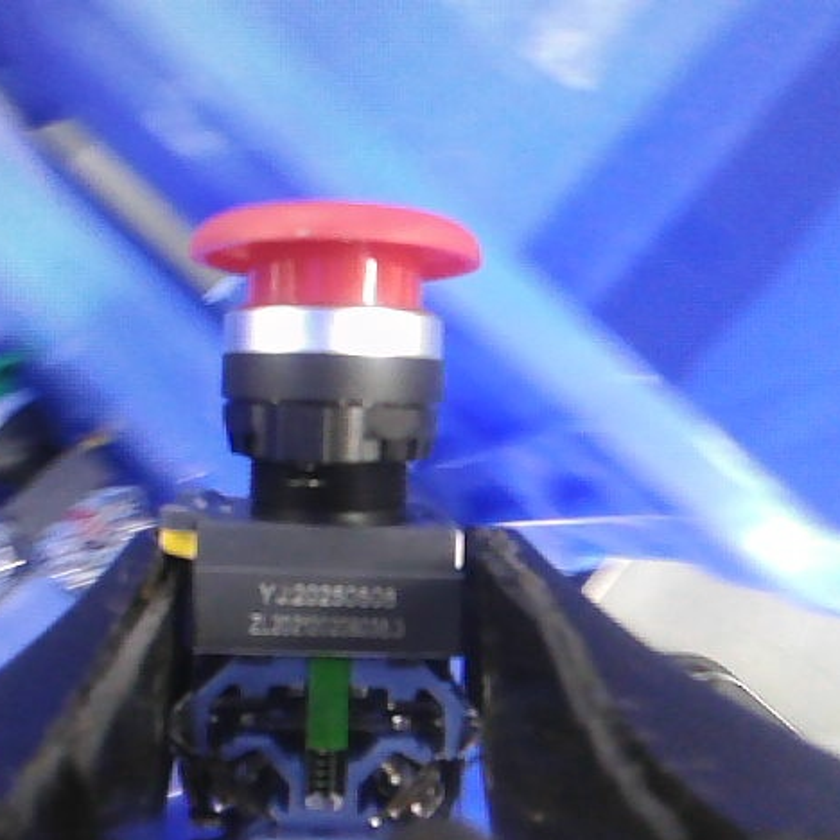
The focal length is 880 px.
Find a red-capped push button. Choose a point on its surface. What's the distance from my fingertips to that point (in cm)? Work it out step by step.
Where the fingertips would meet: pixel (317, 646), depth ≈ 11.6 cm
Red-capped push button: pixel (306, 252), depth ≈ 10.1 cm
Forward = object depth - fingertip depth = 10.1 - 11.6 = -1.5 cm
Right of the fingertips ≈ -0.1 cm
Down from the fingertips ≈ -4.9 cm
Total distance = √(forward² + right² + down²) = √((-1.5)² + (-0.1)² + (-4.9)²) = 5.1 cm
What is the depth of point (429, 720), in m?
0.10
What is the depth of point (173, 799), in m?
0.11
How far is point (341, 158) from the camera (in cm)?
16.7
